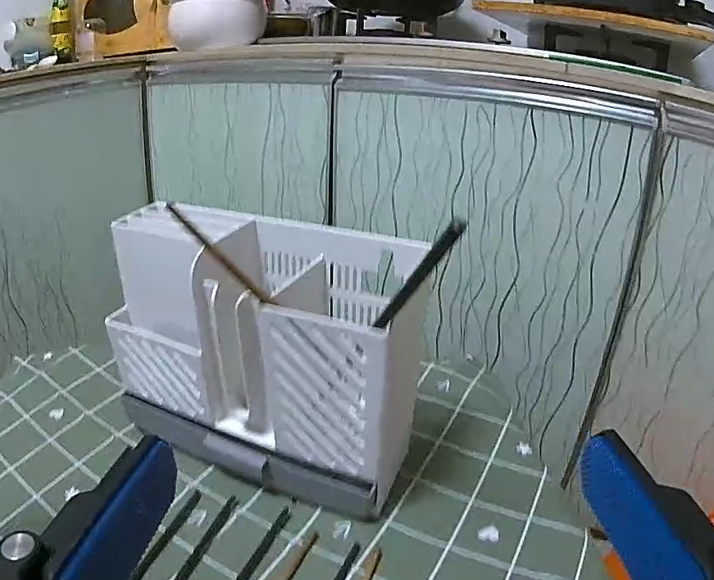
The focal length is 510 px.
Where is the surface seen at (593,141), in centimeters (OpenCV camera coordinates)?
(28.4, -18.1, 54.1)

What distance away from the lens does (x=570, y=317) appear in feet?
2.088

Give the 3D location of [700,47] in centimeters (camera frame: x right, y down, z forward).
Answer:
(54.9, -39.9, 60.3)

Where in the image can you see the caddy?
[275,344]

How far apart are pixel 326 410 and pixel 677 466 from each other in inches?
23.61

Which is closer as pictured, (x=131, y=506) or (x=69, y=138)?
(x=131, y=506)

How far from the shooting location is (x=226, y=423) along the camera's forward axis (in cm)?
36.9

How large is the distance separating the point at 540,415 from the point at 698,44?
652 millimetres

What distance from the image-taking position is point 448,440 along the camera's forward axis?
1.389 ft

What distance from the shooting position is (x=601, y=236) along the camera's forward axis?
22.68 inches

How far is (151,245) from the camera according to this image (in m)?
0.345

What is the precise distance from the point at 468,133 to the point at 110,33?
103.0 centimetres

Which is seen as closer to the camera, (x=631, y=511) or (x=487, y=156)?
(x=631, y=511)

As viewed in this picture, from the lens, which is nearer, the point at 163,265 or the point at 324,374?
the point at 324,374

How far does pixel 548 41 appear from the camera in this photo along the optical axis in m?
0.787

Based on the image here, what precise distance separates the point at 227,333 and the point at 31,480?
9.10 inches

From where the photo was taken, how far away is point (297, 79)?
71.9 cm

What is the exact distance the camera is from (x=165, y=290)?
354mm
